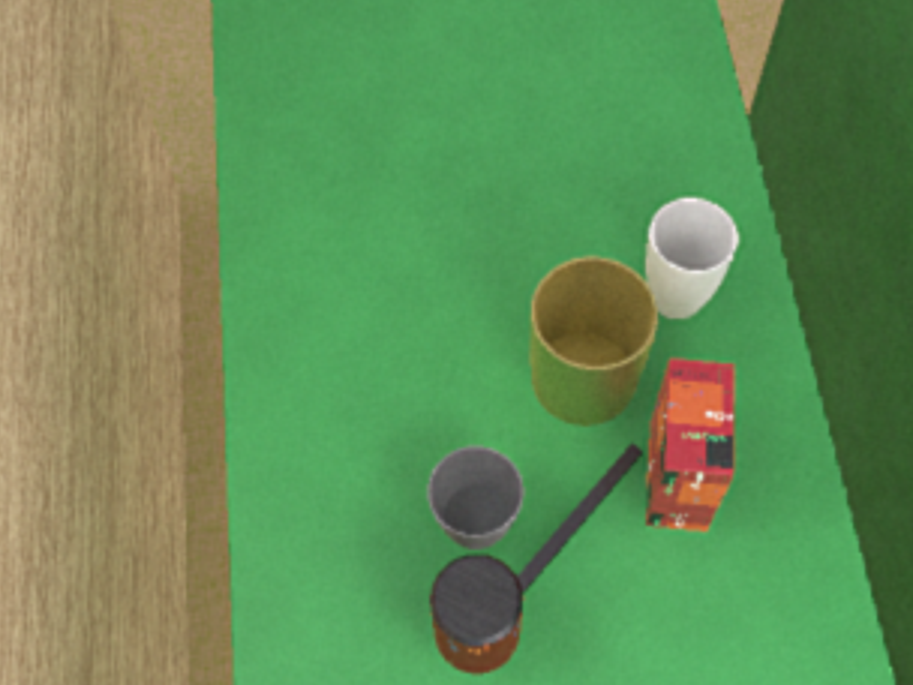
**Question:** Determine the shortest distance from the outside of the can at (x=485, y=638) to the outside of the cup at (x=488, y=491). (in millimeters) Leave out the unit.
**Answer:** 24

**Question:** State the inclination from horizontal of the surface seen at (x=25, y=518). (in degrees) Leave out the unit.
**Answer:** 90

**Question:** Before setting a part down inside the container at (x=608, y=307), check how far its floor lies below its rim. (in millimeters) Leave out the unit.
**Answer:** 132

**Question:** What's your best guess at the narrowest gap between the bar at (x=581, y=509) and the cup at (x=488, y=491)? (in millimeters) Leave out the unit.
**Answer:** 32

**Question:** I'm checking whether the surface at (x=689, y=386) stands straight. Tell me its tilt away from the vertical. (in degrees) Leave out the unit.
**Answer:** 90

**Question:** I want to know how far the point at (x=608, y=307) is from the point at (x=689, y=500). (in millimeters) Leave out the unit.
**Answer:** 204

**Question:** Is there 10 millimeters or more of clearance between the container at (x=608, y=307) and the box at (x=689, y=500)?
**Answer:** Yes.

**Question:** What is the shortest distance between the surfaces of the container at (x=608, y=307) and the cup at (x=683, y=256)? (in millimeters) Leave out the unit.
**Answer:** 34

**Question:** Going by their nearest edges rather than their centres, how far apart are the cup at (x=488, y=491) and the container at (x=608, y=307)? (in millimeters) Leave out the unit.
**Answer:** 79

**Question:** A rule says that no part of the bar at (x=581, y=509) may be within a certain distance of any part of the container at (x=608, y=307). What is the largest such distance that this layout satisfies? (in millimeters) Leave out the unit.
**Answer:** 31

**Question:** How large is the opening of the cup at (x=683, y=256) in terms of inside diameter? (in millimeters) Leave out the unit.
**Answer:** 74

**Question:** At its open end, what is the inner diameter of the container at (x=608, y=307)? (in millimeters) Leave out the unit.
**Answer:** 103

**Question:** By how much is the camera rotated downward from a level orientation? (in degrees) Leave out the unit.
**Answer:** 64

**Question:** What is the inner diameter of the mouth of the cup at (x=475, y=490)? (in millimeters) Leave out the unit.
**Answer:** 78

